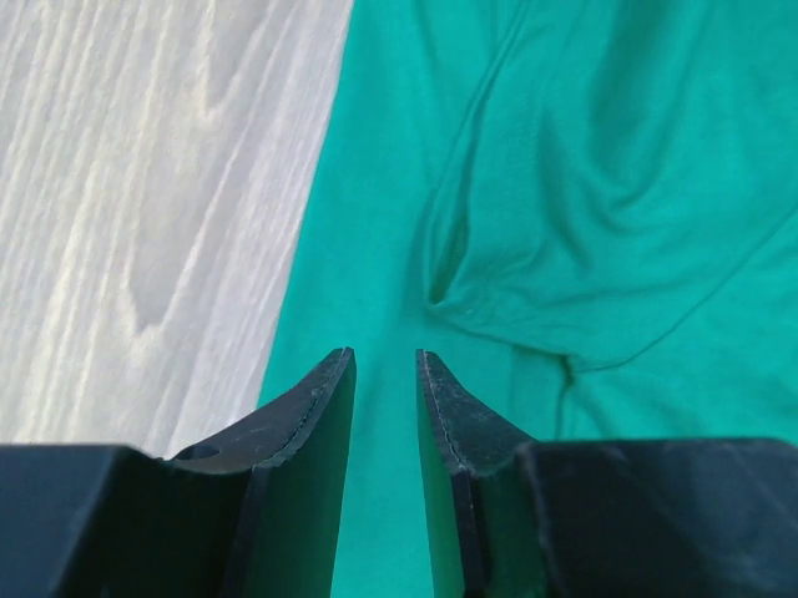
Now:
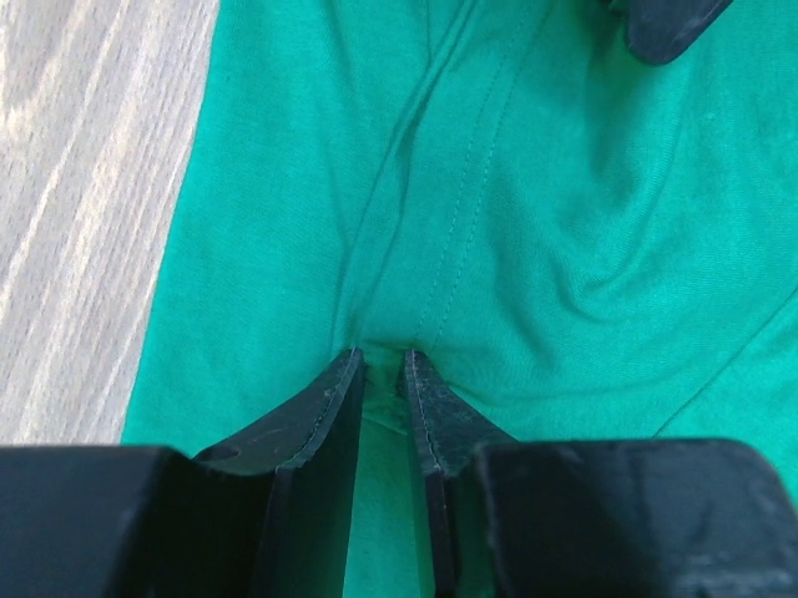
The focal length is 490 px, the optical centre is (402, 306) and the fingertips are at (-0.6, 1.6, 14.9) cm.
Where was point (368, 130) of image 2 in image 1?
[450, 106]
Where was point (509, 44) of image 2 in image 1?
[554, 35]
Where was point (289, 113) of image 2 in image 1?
[394, 99]
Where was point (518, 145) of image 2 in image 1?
[559, 105]
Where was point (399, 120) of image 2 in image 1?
[472, 98]
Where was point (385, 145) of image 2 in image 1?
[463, 116]
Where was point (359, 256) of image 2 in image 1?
[444, 198]
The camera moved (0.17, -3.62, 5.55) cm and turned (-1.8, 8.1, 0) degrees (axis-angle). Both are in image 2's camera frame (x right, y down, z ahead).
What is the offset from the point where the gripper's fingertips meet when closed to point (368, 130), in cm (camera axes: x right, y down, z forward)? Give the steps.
Same point in image 1: (450, 106)
Lens distortion: small
Without the rotation = (450, 106) rotated by (1.8, -8.1, 0) degrees = (381, 89)
Parallax in y = 89 - 130 = -41 px
Pixels from centre = 89 - 306 = -217 px
Depth = (focal length × move down - pixels from centre × move ahead) / parallax = (490 × (-3.62) - (-217) × 5.55) / (-41) = (-1773.8 - (-1204.35)) / (-41) = -569.45 / (-41) = 13.9 cm
Right of the camera = (x - centre x) × depth / focal length = (368 - 402) × 13.9 / 490 = -1.0 cm
Down from the camera = (y - centre y) × depth / focal length = (130 - 306) × 13.9 / 490 = -5.0 cm
Offset = (right, down, depth) - fingertips = (-1.0, -5.0, 13.9) - (-0.6, 1.6, 14.9) = (-0.4, -6.6, -1.0) cm
Is that point where the fingertips would close? no
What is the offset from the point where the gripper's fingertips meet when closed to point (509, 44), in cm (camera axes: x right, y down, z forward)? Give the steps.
Same point in image 1: (554, 35)
Lens distortion: small
Without the rotation = (554, 35) rotated by (1.8, -8.1, 0) degrees = (483, 24)
Parallax in x = 483 - 509 = -26 px
Pixels from centre = 483 - 402 = 81 px
Depth = (focal length × move right - pixels from centre × move ahead) / parallax = (490 × 0.17 - 81 × 5.55) / (-26) = (83.3 - 449.55) / (-26) = -366.25 / (-26) = 14.1 cm
Right of the camera = (x - centre x) × depth / focal length = (509 - 402) × 14.1 / 490 = 3.1 cm
Down from the camera = (y - centre y) × depth / focal length = (44 - 306) × 14.1 / 490 = -7.5 cm
Offset = (right, down, depth) - fingertips = (3.1, -7.5, 14.1) - (-0.6, 1.6, 14.9) = (3.7, -9.1, -0.8) cm
Is that point where the fingertips would close? no
